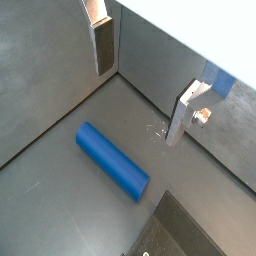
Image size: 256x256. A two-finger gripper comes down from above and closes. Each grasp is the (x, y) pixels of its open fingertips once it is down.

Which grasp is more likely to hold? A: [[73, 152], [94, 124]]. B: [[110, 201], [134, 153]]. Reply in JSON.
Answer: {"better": "B", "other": "off_balance"}

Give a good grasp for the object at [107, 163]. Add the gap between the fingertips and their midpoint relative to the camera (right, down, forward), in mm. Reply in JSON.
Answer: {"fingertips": [[95, 175], [127, 155]], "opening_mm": 68, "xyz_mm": [-25, 52, 300]}

